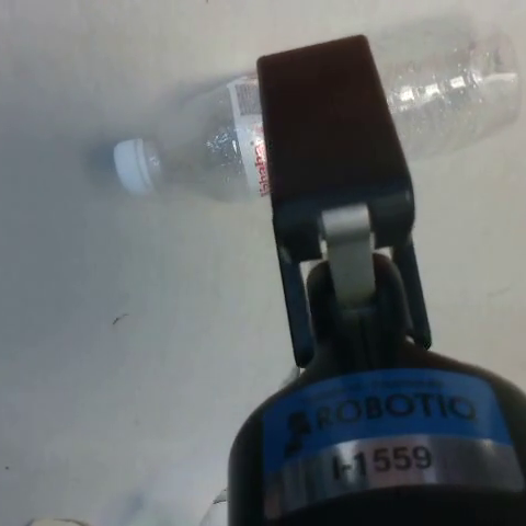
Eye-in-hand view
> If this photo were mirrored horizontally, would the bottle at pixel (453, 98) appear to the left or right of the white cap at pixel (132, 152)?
Left.
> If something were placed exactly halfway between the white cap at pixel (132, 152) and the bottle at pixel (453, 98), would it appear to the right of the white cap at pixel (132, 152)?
Yes.
